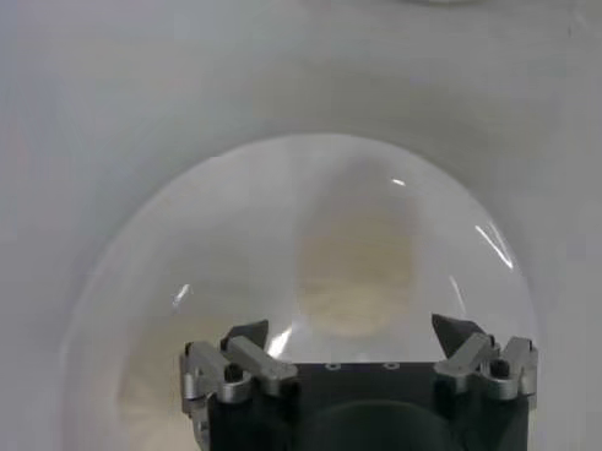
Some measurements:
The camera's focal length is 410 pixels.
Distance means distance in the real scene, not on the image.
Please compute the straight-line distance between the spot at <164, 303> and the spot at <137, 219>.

2.2 inches

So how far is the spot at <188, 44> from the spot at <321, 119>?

4.0 inches

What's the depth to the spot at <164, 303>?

10.5 inches

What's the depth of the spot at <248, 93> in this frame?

11.2 inches

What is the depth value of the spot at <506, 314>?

11.8 inches

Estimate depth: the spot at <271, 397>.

5.9 inches

